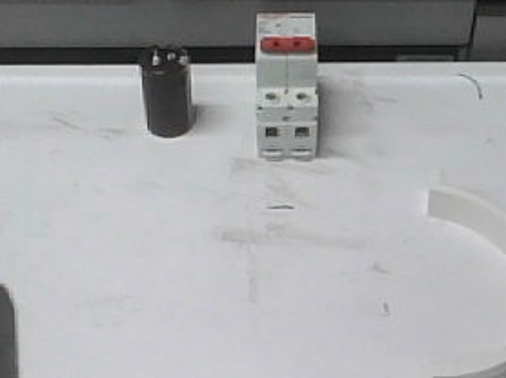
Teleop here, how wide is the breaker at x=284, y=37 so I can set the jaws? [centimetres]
3.5 cm
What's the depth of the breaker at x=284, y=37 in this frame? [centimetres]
50.7 cm
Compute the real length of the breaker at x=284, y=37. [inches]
3.3 in
